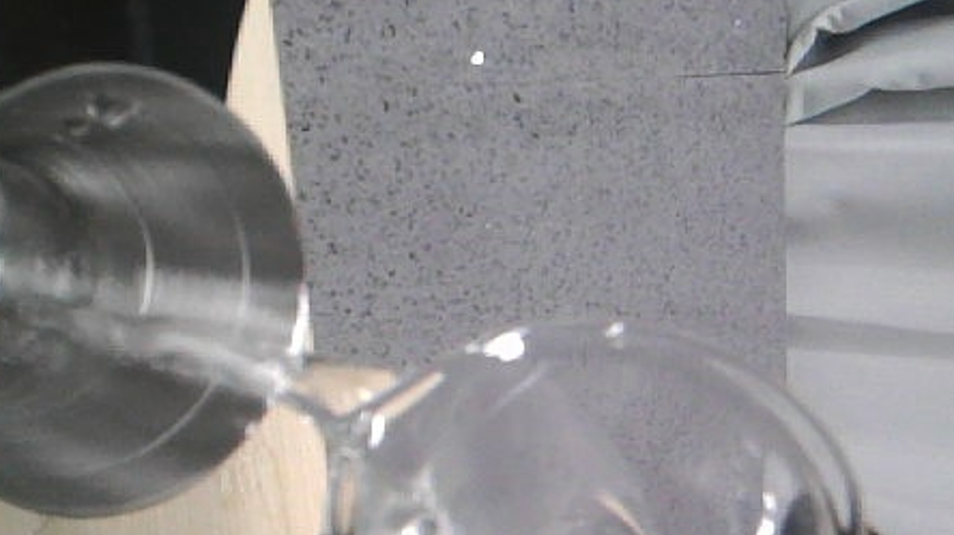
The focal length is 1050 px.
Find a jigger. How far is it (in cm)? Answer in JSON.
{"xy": [99, 218], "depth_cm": 12.3}
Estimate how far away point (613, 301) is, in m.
0.449
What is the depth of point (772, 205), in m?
0.554
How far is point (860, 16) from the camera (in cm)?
51.3
